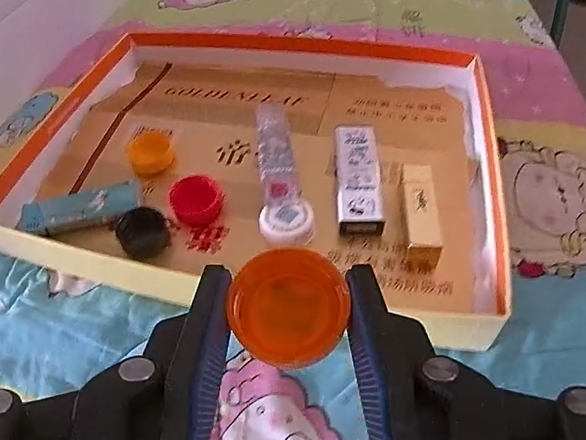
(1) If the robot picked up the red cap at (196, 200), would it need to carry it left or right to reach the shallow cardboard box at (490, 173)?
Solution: right
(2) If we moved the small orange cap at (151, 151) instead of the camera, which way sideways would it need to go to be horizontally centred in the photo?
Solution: right
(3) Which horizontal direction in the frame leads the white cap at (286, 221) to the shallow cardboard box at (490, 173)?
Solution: right
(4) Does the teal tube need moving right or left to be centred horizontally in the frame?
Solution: right
